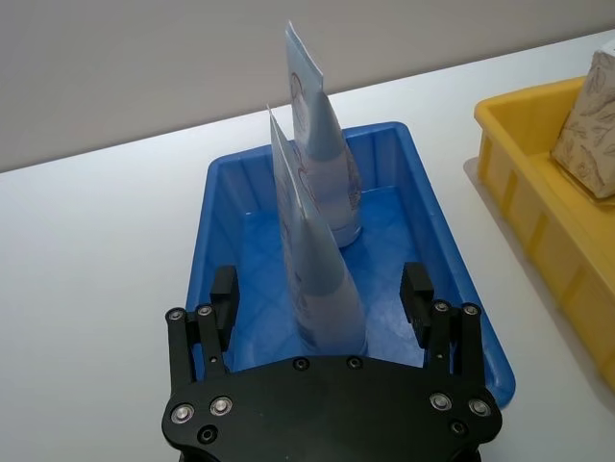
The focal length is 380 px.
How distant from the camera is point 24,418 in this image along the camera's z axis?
0.972 ft

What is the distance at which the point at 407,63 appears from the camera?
0.501m

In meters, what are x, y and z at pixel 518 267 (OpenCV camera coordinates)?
(0.173, 0.029, 0.306)

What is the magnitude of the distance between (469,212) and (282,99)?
28.5 centimetres

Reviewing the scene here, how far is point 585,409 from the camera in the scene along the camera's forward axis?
232mm

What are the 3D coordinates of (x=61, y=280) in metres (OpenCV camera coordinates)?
(-0.248, 0.049, 0.380)

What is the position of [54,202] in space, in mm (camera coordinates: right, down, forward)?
(-308, -36, 458)

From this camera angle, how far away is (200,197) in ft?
1.405

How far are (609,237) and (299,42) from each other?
0.932ft

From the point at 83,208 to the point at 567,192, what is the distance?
51.0cm

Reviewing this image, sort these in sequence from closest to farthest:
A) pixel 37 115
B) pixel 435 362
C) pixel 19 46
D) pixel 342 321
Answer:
pixel 435 362
pixel 342 321
pixel 19 46
pixel 37 115

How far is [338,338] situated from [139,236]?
0.286 meters

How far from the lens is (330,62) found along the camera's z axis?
18.82 inches

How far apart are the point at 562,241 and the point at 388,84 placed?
33.9cm

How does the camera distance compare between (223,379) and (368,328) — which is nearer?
(223,379)

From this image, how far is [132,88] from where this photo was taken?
0.450 metres

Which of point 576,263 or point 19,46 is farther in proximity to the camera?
point 19,46

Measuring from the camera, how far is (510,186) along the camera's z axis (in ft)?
1.013

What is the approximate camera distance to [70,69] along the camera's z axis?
0.419m

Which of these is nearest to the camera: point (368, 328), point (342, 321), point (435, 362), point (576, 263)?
point (435, 362)

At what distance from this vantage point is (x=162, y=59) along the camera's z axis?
433mm

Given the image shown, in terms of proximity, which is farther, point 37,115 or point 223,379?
point 37,115

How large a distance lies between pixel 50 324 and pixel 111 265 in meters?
0.075
